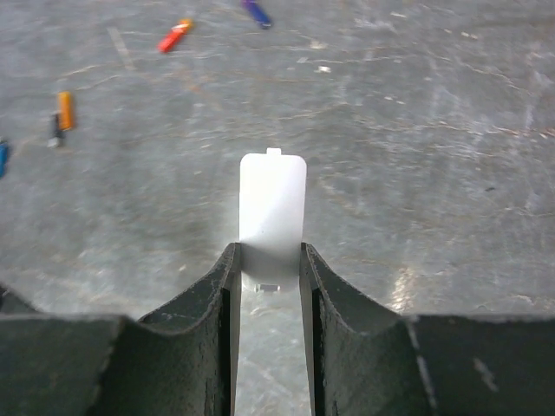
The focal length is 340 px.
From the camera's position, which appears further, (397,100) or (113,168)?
(113,168)

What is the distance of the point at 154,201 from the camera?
13.86 inches

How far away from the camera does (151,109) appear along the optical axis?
0.359 metres

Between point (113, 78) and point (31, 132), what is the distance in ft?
0.427

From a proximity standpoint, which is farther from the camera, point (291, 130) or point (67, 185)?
point (67, 185)

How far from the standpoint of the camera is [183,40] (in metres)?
0.352

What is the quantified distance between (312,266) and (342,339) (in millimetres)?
58

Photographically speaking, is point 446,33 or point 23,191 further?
point 23,191

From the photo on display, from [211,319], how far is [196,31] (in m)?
0.352

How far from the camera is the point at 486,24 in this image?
0.272 meters

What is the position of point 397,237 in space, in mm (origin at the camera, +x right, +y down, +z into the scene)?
(102, 24, 283)

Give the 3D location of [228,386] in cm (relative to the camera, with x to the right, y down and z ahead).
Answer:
(-1.2, 4.6, 8.6)

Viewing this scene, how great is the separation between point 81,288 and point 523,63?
471 millimetres

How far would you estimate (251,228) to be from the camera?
0.468 feet

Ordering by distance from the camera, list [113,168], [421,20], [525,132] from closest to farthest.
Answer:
[525,132] → [421,20] → [113,168]

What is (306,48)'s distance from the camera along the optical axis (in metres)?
0.314

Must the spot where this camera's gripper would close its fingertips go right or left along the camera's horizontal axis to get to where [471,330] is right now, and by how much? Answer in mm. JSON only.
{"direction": "right", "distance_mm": 22}

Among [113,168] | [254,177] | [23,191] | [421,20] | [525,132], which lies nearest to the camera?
[254,177]

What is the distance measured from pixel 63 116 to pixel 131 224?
154 mm

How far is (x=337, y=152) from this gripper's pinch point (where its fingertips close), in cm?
17.6

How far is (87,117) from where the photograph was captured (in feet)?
1.260

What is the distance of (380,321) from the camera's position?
0.226 feet

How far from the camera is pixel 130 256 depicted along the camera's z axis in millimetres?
358

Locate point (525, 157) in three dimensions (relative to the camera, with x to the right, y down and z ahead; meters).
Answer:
(0.193, -0.040, 0.259)

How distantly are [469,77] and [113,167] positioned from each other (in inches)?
13.98

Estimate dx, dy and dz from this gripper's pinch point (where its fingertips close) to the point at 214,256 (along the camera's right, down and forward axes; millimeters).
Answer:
(-57, 28, 180)

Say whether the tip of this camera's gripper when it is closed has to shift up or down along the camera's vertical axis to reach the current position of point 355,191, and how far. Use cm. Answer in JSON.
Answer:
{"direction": "up", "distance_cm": 3.3}
